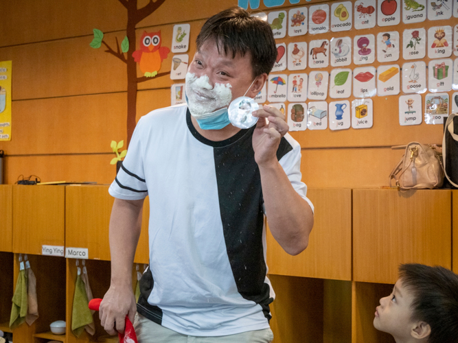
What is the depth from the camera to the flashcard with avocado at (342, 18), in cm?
286.1
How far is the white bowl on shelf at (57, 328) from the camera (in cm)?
323.4
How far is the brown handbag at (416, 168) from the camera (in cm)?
225.8
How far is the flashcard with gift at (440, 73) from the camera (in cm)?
262.9
